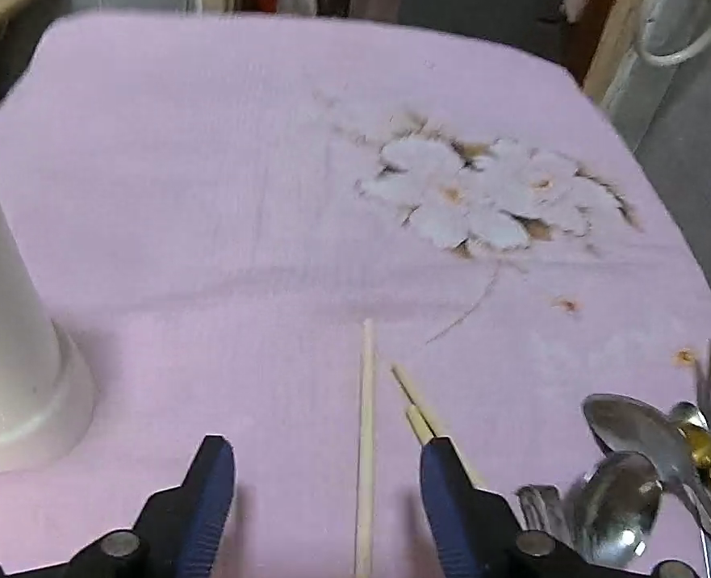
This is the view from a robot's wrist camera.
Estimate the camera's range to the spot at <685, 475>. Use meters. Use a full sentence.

The spot at <685, 475> sits 0.163 m from the camera.

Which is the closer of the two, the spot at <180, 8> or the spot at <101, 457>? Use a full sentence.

Of the spot at <180, 8> and the spot at <101, 457>, the shallower in depth is the spot at <101, 457>.

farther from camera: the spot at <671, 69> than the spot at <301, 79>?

yes

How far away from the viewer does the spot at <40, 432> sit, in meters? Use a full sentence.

The z-distance from the camera to the spot at <40, 432> is 0.134 m.

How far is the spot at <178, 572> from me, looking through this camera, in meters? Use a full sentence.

The spot at <178, 572> appears at a camera distance of 0.070 m.

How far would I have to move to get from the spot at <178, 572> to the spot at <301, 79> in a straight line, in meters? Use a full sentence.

Measured in 3D, the distance from the spot at <178, 572> to the spot at <301, 79> is 0.325 m.

